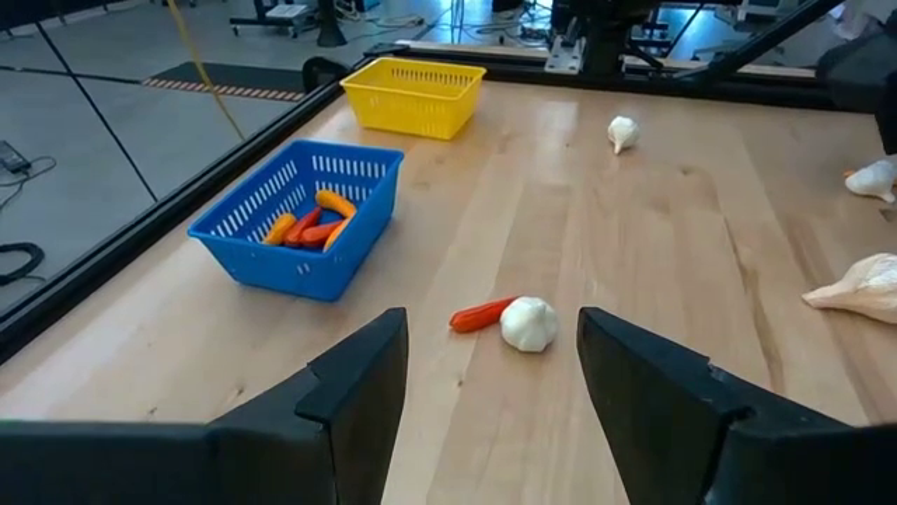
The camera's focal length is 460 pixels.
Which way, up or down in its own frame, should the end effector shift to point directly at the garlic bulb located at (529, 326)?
down
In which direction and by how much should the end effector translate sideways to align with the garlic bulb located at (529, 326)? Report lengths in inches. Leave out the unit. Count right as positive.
1.5
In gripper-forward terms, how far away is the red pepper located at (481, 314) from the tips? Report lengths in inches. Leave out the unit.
7.4
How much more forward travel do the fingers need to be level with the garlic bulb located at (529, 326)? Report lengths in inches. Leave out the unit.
6.4
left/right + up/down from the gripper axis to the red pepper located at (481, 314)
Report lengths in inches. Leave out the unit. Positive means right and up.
0.4, -3.6
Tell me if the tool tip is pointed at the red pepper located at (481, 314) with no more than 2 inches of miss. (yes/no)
no
